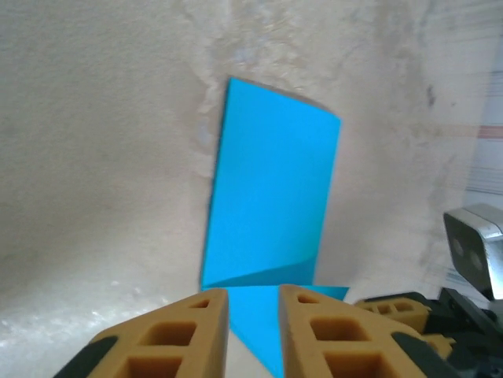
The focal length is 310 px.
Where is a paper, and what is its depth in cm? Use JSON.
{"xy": [271, 181], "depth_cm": 16.6}
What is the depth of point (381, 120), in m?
0.254
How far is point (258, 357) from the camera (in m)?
0.183
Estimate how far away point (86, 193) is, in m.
0.101
